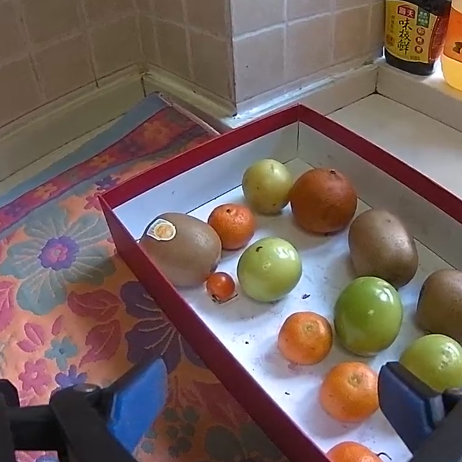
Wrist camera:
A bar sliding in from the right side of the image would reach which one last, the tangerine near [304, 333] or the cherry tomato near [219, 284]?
the cherry tomato

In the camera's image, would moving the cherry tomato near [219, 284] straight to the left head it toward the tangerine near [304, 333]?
no

